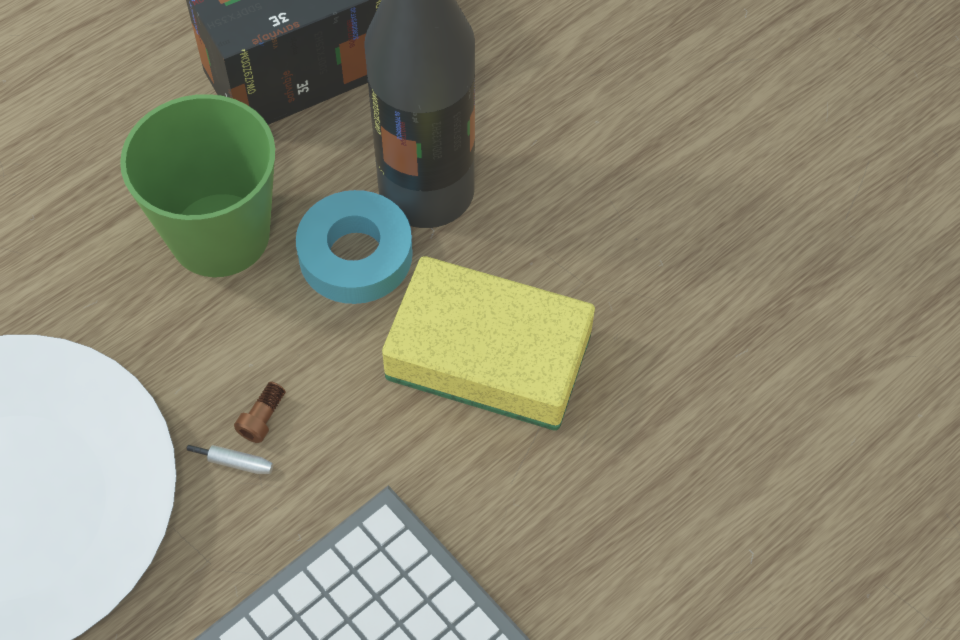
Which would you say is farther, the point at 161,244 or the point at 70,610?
the point at 161,244

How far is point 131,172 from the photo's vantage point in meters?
0.821

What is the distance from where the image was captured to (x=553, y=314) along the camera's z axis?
2.701ft

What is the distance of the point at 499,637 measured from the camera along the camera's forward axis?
749mm

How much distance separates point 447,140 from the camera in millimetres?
820

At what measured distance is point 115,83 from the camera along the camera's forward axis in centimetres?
94.6

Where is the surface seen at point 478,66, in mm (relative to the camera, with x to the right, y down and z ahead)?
(-1, -167, 955)

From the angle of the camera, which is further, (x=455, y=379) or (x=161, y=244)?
(x=161, y=244)

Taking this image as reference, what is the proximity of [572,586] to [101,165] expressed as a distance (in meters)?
0.398

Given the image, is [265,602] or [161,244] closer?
[265,602]

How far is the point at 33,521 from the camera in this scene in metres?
0.792

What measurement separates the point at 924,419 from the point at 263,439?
376 mm

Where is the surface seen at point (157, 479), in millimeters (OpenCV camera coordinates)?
(-175, 87, 788)

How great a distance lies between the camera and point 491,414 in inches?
32.68

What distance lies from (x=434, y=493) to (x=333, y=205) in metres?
0.191

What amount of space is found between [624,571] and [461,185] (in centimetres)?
24.9

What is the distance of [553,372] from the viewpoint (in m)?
0.805
